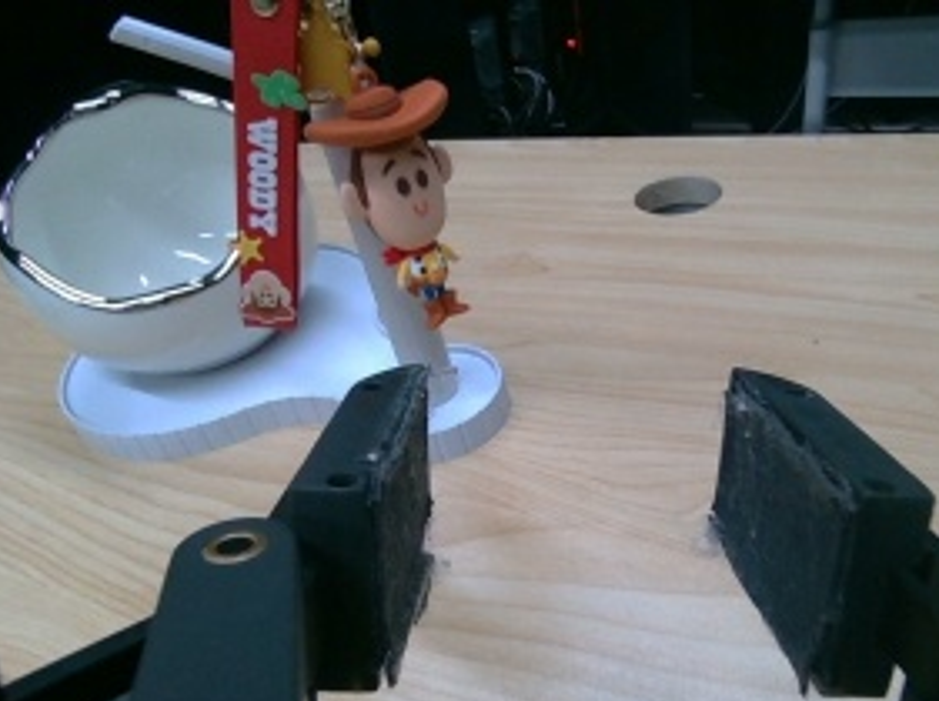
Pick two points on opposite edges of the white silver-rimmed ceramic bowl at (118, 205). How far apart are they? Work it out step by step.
Real span ≈ 12.1 cm
Opposite edges: (98, 99), (149, 371)
Span in pixels = √((149 − 98)² + (371 − 99)²) = 277 px
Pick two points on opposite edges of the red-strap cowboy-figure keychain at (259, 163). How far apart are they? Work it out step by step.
Real span ≈ 1.6 cm
Opposite edges: (237, 163), (294, 163)
Span in pixels = 294 − 237 = 57 px
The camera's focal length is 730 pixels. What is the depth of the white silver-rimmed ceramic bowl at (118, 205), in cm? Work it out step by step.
Distance = focal length × real span ÷ span in pixels = 730 × 12.1 ÷ 277 = 31.9 cm
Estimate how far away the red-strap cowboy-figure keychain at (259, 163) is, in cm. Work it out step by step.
Distance = focal length × real span ÷ span in pixels = 730 × 1.6 ÷ 57 = 20.5 cm
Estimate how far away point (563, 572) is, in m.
0.23
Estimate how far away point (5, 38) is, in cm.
97.8
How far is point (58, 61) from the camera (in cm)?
104.9
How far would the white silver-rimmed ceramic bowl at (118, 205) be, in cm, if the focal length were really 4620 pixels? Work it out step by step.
Distance = focal length × real span ÷ span in pixels = 4620 × 12.1 ÷ 277 = 201.8 cm
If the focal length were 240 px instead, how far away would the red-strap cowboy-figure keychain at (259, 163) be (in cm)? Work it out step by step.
Distance = focal length × real span ÷ span in pixels = 240 × 1.6 ÷ 57 = 6.7 cm
